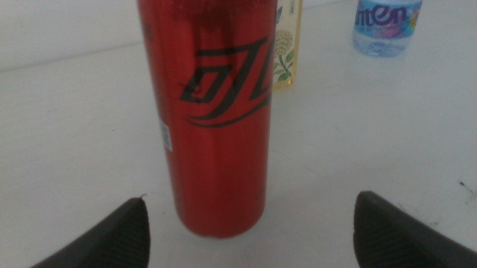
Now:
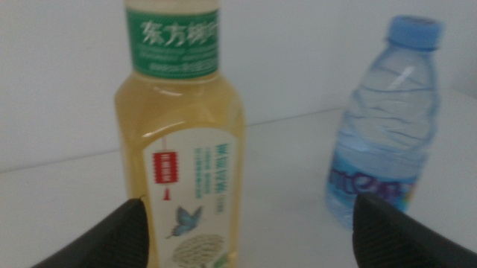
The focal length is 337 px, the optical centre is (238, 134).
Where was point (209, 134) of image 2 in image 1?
out of view
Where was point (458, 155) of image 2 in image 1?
[455, 23]
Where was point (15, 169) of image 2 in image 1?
[122, 42]
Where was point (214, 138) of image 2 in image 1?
out of view
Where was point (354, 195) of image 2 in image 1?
[375, 24]
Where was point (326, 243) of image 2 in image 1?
[355, 66]
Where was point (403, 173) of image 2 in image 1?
[409, 3]
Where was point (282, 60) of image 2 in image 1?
out of view
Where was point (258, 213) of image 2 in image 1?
[304, 55]
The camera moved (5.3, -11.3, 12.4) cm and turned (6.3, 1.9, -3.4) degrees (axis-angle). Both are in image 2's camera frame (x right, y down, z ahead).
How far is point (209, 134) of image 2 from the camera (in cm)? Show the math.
Match in image 1: out of view, so can't triangulate
Estimated depth ≈ 16.0 cm
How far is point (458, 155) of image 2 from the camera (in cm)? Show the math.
Match in image 1: (455, 23)
Lens distortion: small
Without the rotation = (455, 23) rotated by (-6.3, -1.9, 3.4) degrees = (439, 77)
Shift in y = 77 - 155 = -78 px
Pixels from centre = 77 - 134 = -57 px
Depth = (focal length · move down - pixels from centre · move ahead) / shift = (337 · (-11.3) - (-57) · 12.4) / (-78) = (-3808.1 - (-706.8)) / (-78) = -3101.3 / (-78) = 39.8 cm
